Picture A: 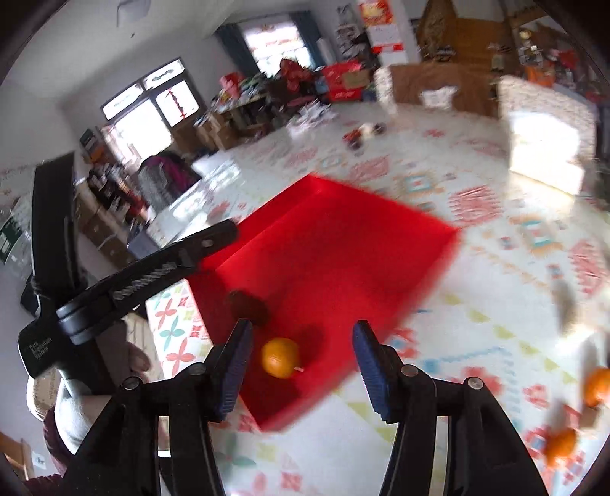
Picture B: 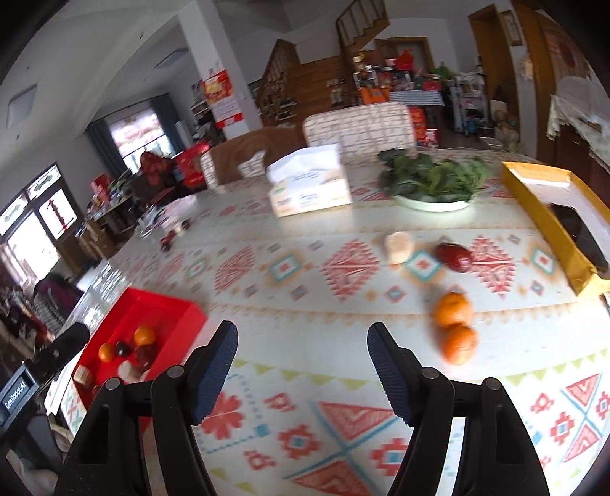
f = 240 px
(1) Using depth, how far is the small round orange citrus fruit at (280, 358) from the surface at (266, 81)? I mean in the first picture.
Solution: 3828mm.
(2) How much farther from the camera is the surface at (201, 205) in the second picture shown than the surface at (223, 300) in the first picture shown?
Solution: 422mm.
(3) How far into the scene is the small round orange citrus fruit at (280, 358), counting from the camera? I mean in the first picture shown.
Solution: 164mm.
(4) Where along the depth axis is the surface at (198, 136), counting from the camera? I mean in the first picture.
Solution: 4152mm.
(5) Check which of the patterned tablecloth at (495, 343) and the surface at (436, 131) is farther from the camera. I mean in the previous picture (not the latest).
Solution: The surface at (436, 131).
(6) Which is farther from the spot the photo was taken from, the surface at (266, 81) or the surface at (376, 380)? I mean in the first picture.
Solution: The surface at (266, 81).
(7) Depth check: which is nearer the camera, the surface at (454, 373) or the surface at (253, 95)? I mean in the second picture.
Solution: The surface at (454, 373).
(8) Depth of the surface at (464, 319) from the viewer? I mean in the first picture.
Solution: 158mm.
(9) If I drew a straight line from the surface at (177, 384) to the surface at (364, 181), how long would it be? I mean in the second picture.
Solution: 483mm.
